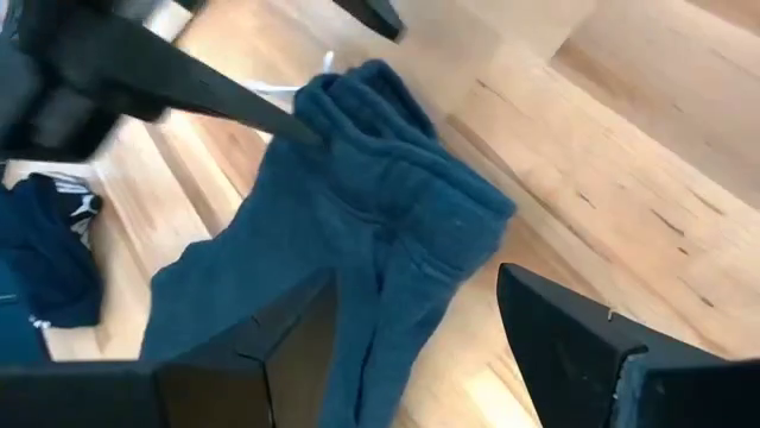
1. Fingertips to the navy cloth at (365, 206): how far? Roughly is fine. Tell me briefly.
About 2 inches.
